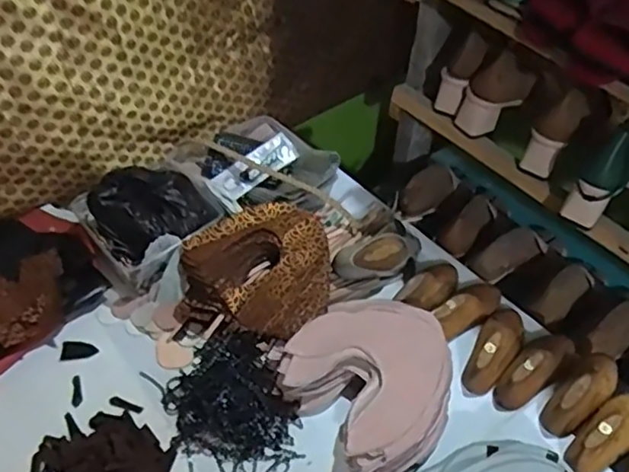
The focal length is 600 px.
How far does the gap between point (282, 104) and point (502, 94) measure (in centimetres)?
40.9

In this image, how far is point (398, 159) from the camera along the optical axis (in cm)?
118.4

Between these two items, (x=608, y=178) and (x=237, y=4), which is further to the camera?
(x=237, y=4)

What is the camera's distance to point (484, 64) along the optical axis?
2.947ft

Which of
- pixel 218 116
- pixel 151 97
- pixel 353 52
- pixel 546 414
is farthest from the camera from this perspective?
pixel 353 52

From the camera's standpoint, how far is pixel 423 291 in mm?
802

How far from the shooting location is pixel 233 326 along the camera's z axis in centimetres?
74.8

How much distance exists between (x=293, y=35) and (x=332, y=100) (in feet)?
0.802

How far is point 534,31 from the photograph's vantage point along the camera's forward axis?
2.385ft

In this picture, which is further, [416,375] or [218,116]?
[218,116]

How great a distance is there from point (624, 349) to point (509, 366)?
258 millimetres

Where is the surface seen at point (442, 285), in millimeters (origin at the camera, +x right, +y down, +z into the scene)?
(174, 67, 816)

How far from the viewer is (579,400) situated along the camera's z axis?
68.7 cm

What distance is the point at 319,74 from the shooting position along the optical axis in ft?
3.740

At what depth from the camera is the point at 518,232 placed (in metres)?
0.995

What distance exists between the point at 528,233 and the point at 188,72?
612 mm

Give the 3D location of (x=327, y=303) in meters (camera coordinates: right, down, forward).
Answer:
(0.016, 0.085, 0.754)

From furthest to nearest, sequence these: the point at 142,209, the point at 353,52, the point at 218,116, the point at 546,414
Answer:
the point at 353,52 > the point at 218,116 > the point at 142,209 > the point at 546,414

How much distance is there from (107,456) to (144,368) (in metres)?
0.121

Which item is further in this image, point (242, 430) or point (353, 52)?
point (353, 52)

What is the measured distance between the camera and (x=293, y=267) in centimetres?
75.2

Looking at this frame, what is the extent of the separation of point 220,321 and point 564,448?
0.434 m

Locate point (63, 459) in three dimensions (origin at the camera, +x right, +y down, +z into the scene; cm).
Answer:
(-27.0, 24.0, 64.5)
